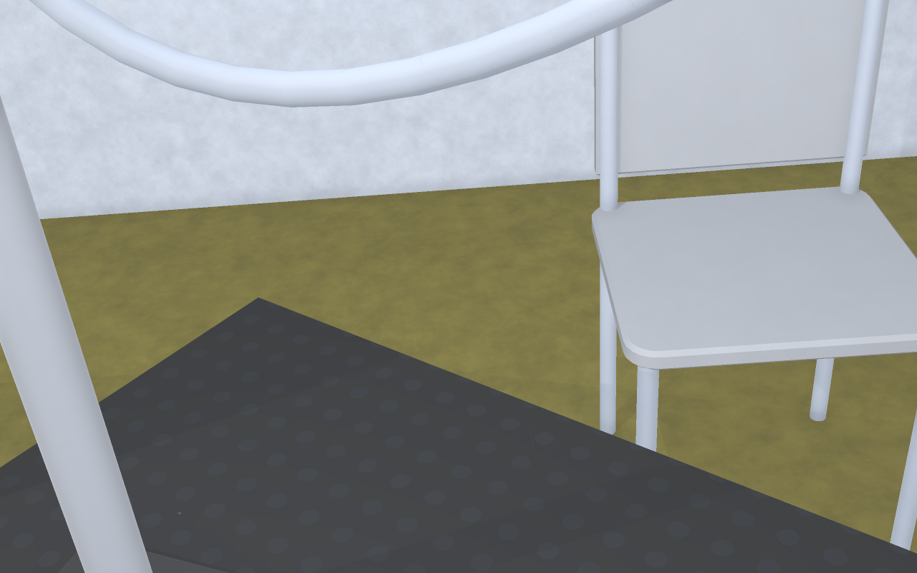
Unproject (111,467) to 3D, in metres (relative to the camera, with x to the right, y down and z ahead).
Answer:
(-0.147, 0.076, 0.451)

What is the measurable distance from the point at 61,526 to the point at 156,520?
0.175 ft

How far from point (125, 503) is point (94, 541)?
2.0 centimetres

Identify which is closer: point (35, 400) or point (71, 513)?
point (35, 400)

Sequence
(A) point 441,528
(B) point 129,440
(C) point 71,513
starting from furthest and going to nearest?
(B) point 129,440 > (A) point 441,528 > (C) point 71,513

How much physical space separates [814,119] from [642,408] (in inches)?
21.69

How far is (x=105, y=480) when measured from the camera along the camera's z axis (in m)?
0.45

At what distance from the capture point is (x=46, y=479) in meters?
0.63

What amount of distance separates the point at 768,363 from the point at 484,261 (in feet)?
2.32

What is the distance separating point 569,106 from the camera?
268.2 centimetres

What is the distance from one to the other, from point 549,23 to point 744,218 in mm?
1429

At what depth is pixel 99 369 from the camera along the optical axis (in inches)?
87.37

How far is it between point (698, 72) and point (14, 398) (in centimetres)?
148.1

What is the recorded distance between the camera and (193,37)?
2571mm

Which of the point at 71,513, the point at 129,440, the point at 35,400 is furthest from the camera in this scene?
the point at 129,440

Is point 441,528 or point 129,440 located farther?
point 129,440

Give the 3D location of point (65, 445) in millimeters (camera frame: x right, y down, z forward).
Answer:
(-159, 64, 431)

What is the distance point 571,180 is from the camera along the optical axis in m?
2.79

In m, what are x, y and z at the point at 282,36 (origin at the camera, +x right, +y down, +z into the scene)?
(-0.424, -0.604, 2.573)

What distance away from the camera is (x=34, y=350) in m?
0.41

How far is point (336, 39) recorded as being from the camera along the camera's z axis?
2.58 meters

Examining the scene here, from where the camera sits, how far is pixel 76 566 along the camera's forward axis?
546 millimetres
